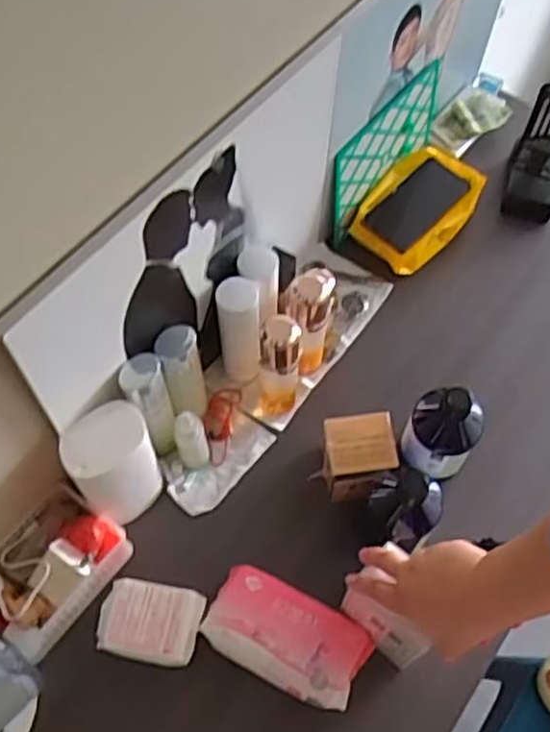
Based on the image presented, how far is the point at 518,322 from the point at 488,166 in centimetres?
28.4

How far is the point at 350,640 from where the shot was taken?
0.74 m

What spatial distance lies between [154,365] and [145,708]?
1.160ft

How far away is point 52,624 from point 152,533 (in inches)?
5.43

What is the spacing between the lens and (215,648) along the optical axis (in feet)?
2.48

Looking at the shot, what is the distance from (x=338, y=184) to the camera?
3.178ft

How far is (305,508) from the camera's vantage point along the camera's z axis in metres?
0.87

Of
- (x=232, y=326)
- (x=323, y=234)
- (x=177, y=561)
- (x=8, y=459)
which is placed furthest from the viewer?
(x=323, y=234)

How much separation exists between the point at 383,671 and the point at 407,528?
162 millimetres

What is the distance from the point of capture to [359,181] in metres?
0.99

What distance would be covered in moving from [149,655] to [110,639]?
0.04 metres

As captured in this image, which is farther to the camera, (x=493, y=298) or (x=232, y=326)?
(x=493, y=298)

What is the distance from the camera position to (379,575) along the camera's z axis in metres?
0.66

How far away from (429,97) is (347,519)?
591 mm

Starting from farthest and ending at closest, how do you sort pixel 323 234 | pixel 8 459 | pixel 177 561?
pixel 323 234 > pixel 177 561 > pixel 8 459

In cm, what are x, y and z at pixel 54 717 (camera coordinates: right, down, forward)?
(-22.5, 36.0, 75.4)

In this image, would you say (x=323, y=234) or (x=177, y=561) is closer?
(x=177, y=561)

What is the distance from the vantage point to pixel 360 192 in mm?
1016

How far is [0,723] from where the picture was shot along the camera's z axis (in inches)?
26.95

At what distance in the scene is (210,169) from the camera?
67.4cm

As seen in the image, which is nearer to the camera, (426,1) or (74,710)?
(74,710)

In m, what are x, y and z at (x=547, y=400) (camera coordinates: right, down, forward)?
(0.372, 0.047, 0.990)

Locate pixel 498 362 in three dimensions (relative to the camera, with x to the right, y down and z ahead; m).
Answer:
(0.309, -0.004, 1.008)
